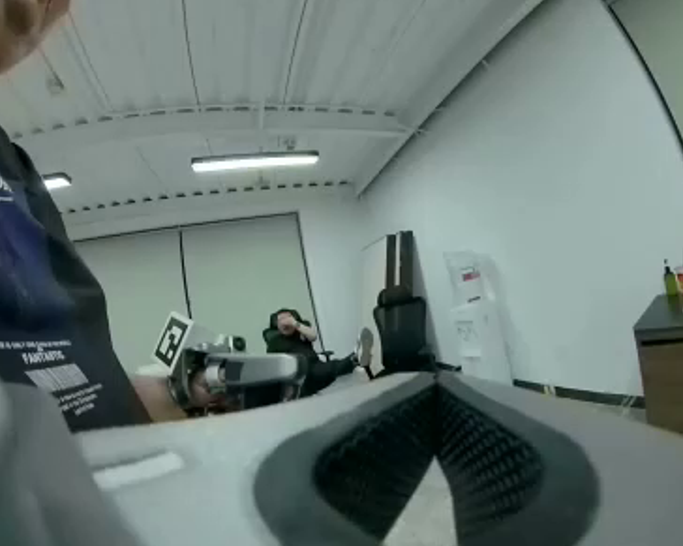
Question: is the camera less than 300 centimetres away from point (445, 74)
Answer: yes

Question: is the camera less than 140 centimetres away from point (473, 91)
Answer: no

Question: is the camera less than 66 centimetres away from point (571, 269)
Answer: no

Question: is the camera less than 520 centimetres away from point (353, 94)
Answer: yes

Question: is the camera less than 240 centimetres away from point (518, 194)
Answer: yes

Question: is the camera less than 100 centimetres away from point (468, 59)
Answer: no

